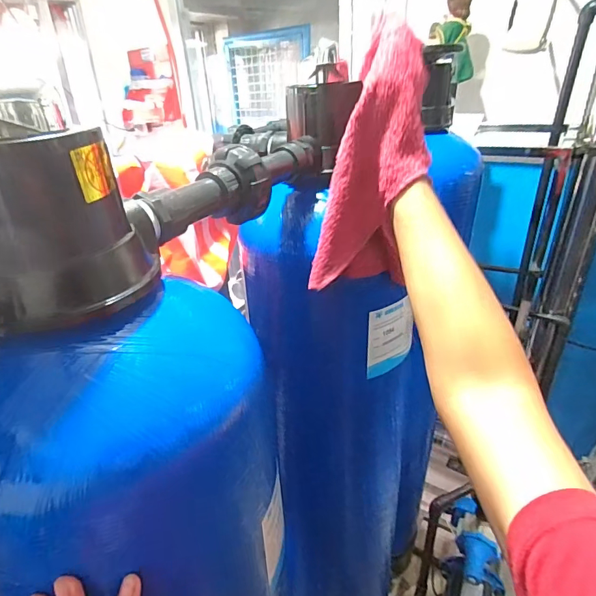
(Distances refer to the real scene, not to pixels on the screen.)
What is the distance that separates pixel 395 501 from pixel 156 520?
692 millimetres

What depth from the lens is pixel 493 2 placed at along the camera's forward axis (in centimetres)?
147.6

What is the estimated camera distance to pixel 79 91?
2229 mm

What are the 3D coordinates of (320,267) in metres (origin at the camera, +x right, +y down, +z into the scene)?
(0.023, -0.033, 0.463)

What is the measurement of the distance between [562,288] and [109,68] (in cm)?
242.6

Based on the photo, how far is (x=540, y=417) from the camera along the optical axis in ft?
1.01

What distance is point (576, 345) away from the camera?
2067 millimetres

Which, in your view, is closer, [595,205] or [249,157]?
[249,157]

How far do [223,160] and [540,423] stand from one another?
1.080 feet

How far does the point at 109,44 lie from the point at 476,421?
2.68 meters

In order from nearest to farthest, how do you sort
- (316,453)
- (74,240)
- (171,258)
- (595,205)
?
(74,240), (171,258), (316,453), (595,205)

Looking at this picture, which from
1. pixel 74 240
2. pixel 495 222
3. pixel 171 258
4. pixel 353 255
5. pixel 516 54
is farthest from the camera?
pixel 495 222

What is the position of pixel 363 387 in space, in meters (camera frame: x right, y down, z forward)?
(0.099, 0.139, 0.657)

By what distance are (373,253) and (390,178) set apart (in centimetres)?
9.5

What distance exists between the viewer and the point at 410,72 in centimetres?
41.0

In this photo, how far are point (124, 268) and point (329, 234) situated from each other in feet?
0.78

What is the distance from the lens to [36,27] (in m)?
1.91

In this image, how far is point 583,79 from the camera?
131.6 cm

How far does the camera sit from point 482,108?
5.345 feet

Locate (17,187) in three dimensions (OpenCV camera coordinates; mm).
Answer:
(-157, -62, 223)

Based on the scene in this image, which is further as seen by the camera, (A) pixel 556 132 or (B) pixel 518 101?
(B) pixel 518 101

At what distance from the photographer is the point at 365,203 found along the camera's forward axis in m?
0.45

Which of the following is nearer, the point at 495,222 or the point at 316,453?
the point at 316,453
